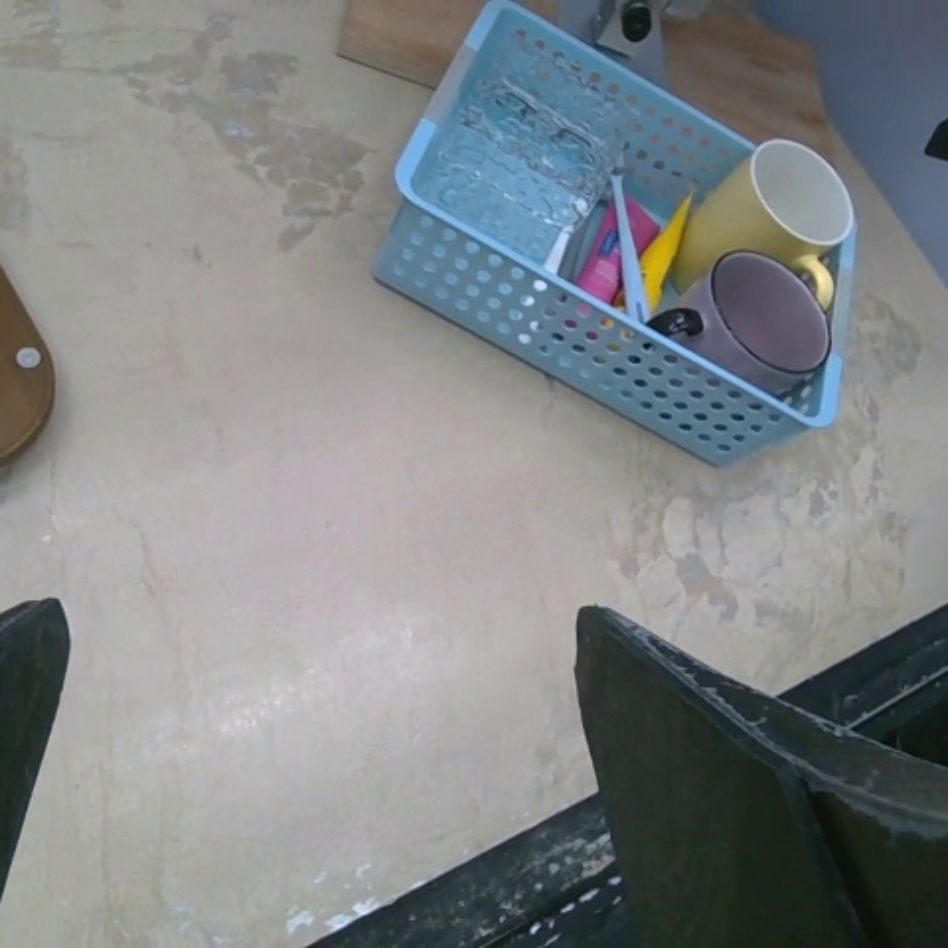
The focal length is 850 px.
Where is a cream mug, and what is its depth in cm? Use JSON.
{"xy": [777, 212], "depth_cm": 57.0}
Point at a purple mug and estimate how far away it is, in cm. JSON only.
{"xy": [747, 316], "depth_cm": 51.0}
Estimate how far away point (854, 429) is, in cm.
62.4
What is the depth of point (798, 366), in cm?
50.1
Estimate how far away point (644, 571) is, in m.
0.519
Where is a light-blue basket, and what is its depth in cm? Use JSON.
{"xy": [544, 109], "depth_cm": 59.6}
